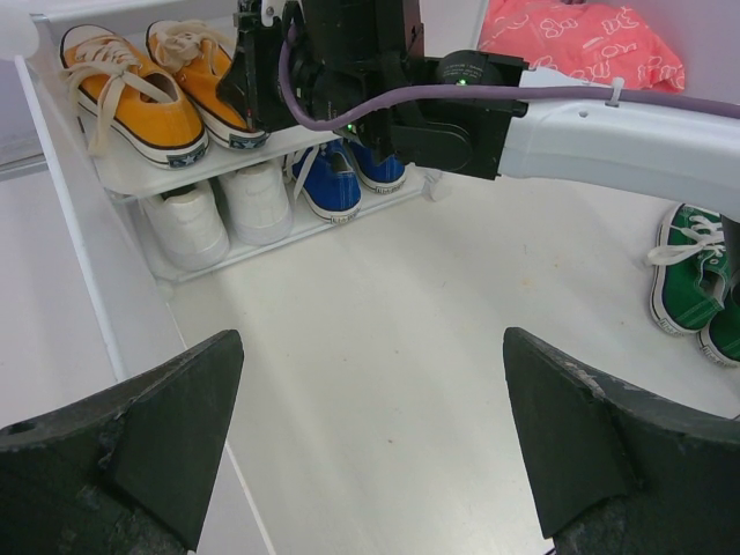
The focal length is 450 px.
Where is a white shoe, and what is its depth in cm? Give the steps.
Pixel: (186, 220)
Opposite edges: (158, 239), (220, 218)
Size in pixels = √((220 − 158)² + (239 − 218)²) = 65 px
True size ≈ 7.4 cm
Depth = focal length × true size / size in pixels = 450 × 7.4 / 65 = 51.2 cm
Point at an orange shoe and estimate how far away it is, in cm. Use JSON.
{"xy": [189, 51], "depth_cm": 46.8}
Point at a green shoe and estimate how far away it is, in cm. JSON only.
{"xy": [692, 268], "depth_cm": 59.1}
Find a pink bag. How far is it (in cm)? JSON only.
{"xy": [599, 43], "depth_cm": 77.5}
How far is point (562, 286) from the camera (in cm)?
60.8
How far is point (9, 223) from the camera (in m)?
0.578
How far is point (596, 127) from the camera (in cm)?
26.9
